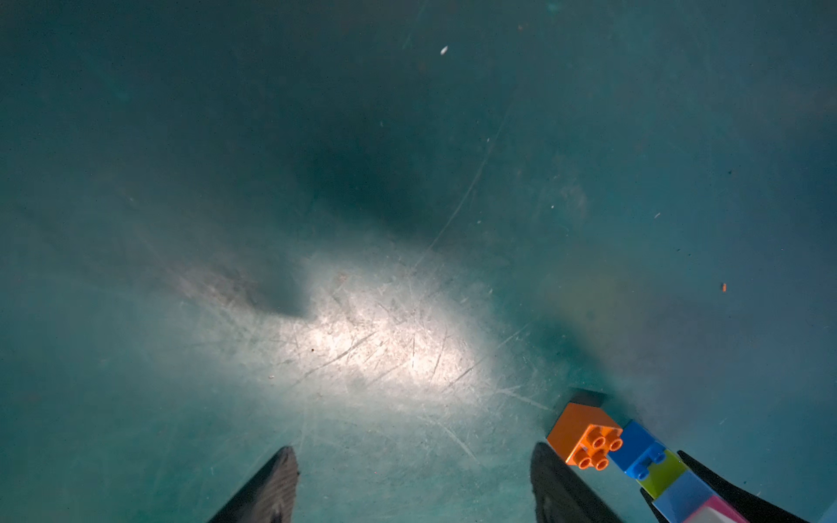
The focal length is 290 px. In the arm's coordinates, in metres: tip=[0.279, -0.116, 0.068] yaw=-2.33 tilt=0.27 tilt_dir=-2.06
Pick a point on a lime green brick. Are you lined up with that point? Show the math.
Lime green brick: pixel (667, 471)
Spot straight below the gripper: (386, 343)
Error right in the picture ~ 0.176 m
Error up in the picture ~ -0.103 m
Picture right, in the arm's axes = (cos(yaw), sin(yaw)) = (cos(-2.33), sin(-2.33)) = (-0.688, -0.725)
Picture up, in the arm's axes = (-sin(yaw), cos(yaw)) = (0.725, -0.688)
Move = error right * picture right + error up * picture up = 0.176 * (-0.688, -0.725) + (-0.103) * (0.725, -0.688) = (-0.196, -0.057) m
Target = tip + move = (0.279, -0.116) + (-0.196, -0.057) = (0.083, -0.173) m
Distance to move = sqrt((-0.196)**2 + (-0.057)**2) = 0.204 m
Lined up (within 0.02 m)? 0.204 >= 0.02, so no
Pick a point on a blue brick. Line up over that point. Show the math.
Blue brick: pixel (643, 451)
Spot straight below the gripper: (386, 343)
Error right in the picture ~ 0.169 m
Error up in the picture ~ -0.098 m
Picture right, in the arm's axes = (cos(yaw), sin(yaw)) = (cos(-2.33), sin(-2.33)) = (-0.688, -0.725)
Picture up, in the arm's axes = (-sin(yaw), cos(yaw)) = (0.725, -0.688)
Move = error right * picture right + error up * picture up = 0.169 * (-0.688, -0.725) + (-0.098) * (0.725, -0.688) = (-0.187, -0.055) m
Target = tip + move = (0.279, -0.116) + (-0.187, -0.055) = (0.092, -0.171) m
Distance to move = sqrt((-0.187)**2 + (-0.055)**2) = 0.195 m
Lined up already (within 0.02 m)? 0.195 >= 0.02, so no
